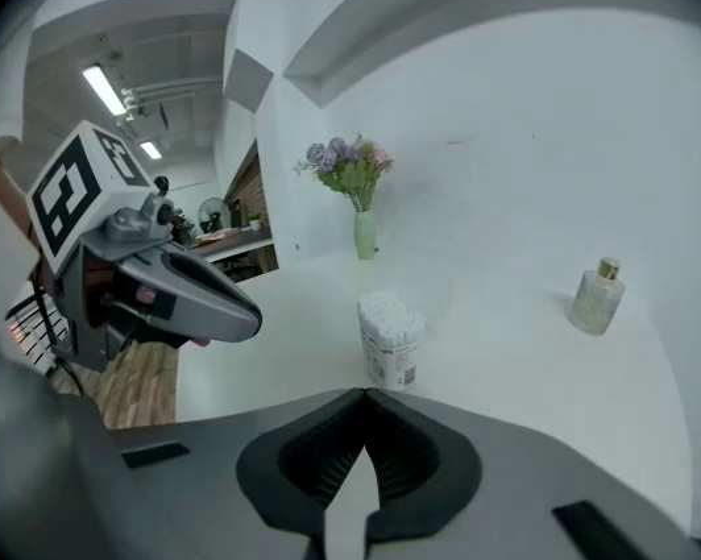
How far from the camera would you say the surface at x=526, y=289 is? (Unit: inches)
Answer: 11.7
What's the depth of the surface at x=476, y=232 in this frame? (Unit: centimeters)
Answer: 41.0
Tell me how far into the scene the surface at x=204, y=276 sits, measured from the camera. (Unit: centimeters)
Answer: 15.4
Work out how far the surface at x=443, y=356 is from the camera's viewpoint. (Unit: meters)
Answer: 0.202
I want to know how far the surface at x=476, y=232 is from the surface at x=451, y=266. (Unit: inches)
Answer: 4.0
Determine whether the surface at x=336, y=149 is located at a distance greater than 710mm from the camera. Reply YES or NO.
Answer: NO
